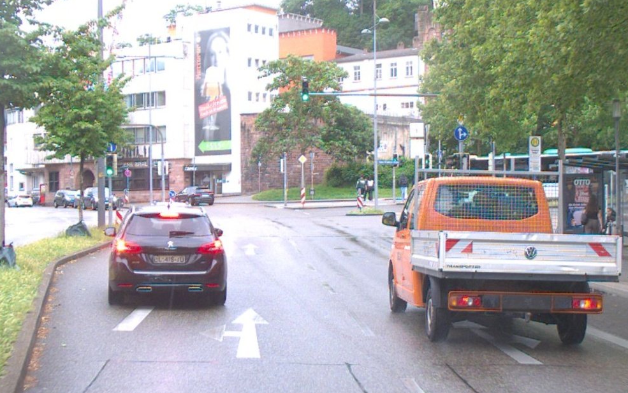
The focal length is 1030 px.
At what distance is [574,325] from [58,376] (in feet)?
19.2

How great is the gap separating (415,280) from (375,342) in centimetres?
234

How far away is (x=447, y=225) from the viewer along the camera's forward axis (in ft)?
42.4

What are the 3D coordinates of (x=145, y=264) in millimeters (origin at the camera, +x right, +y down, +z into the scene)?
(-2343, 899, 14301)

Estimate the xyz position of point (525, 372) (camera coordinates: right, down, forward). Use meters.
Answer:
(2.08, 1.66, 10.15)

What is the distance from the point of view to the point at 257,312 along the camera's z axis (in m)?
14.9

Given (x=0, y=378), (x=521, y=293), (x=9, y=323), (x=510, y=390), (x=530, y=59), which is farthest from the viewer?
(x=530, y=59)

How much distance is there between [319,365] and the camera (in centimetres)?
1005

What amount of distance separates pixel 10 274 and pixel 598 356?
891 cm

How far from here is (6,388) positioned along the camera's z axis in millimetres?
7909

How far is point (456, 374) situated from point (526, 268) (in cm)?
148

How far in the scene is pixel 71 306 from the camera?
600 inches

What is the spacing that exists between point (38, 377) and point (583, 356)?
5.76 m

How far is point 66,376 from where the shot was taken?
9.30 meters

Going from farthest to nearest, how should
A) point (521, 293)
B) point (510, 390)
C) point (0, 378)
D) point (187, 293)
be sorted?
point (187, 293), point (521, 293), point (510, 390), point (0, 378)

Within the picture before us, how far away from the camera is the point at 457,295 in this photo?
11.3 metres

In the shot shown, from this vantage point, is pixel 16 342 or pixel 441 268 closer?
pixel 16 342

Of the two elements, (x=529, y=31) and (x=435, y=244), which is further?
(x=529, y=31)

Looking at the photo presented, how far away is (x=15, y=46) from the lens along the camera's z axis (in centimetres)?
1794

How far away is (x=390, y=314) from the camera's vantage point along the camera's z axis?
49.2 ft

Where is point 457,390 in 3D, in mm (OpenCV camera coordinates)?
(1233, 1595, 8882)

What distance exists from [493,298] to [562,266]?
31.0 inches

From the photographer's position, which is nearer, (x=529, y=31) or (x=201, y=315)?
(x=201, y=315)
